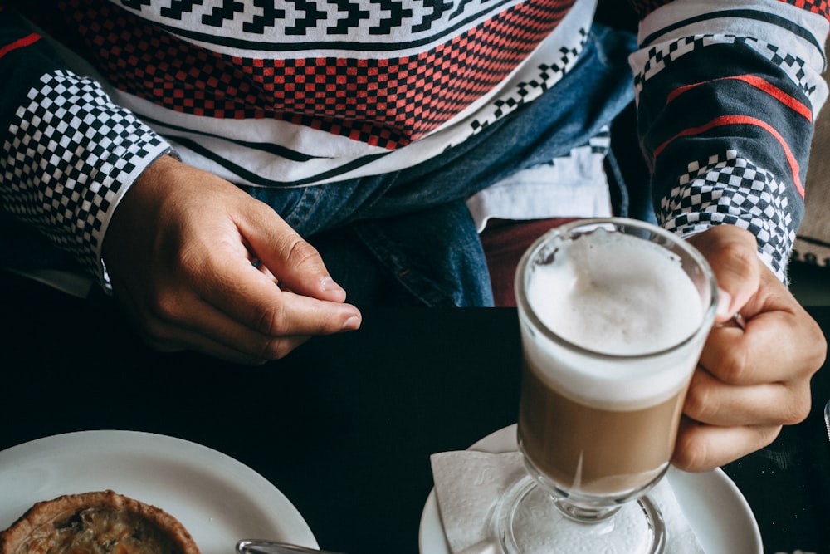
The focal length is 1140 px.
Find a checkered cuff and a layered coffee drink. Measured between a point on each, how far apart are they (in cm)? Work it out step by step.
Checkered cuff: pixel (734, 205), depth ~ 60.2 cm
Layered coffee drink: pixel (604, 360), depth ~ 42.8 cm
Gap across the image ~ 12.0 cm
Depth gap = 60.2 - 42.8 = 17.4 cm
Total distance = sqrt(gap across the image**2 + depth gap**2) = sqrt(12.0**2 + 17.4**2) = 21.1 cm
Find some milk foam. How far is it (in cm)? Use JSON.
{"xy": [614, 319], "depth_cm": 45.1}
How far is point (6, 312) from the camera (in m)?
0.596
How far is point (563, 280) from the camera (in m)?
0.467
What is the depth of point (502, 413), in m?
0.559
